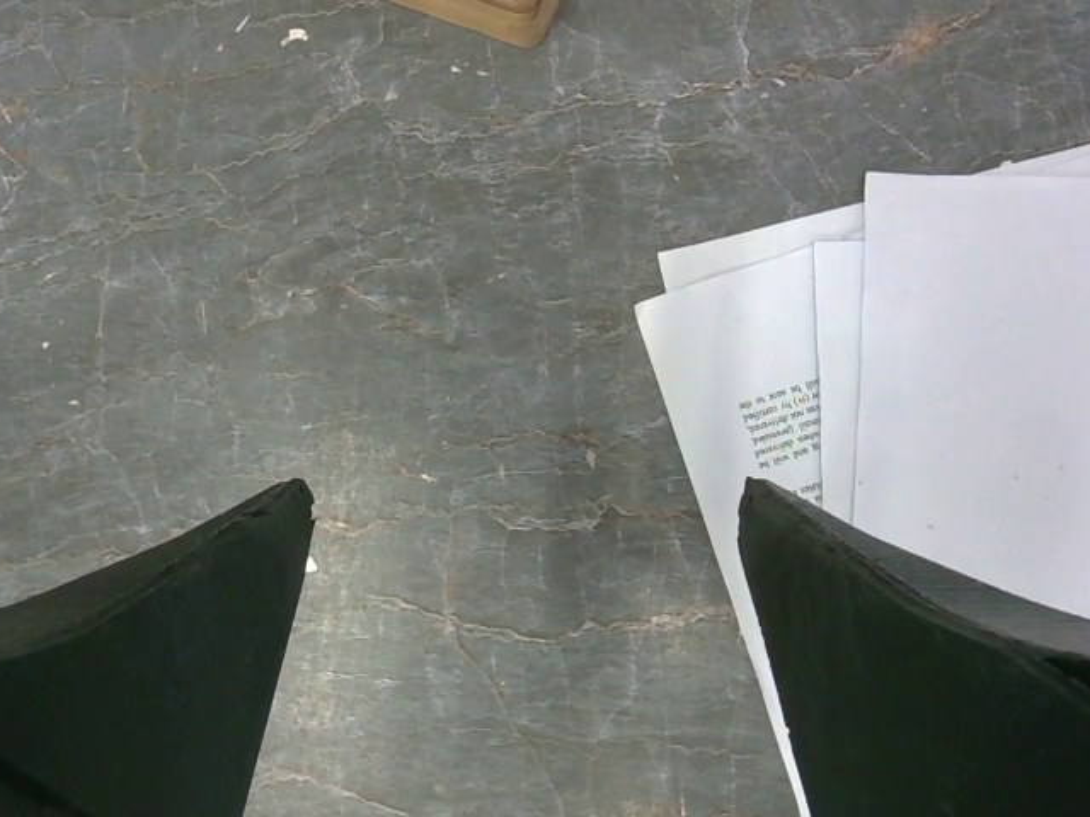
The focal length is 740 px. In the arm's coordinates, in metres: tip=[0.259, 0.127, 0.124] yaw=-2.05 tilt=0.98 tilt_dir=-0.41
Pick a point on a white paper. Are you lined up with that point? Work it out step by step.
White paper: pixel (1055, 441)
Spot straight below the gripper: (556, 489)
Error right in the image ≈ 0.170 m
Error up in the image ≈ 0.016 m
Image right, in the arm's axes = (cos(yaw), sin(yaw)) = (cos(-2.05), sin(-2.05)) = (-0.461, -0.887)
Image up, in the arm's axes = (-sin(yaw), cos(yaw)) = (0.887, -0.461)
Move = error right × image right + error up × image up = 0.170 × (-0.461, -0.887) + 0.016 × (0.887, -0.461) = (-0.064, -0.158) m
New position = tip + move = (0.259, 0.127) + (-0.064, -0.158) = (0.195, -0.031) m
Length of the move = √((-0.064)² + (-0.158)²) = 0.170 m
Lined up (within 0.02 m)? 0.170 ≥ 0.02, so no
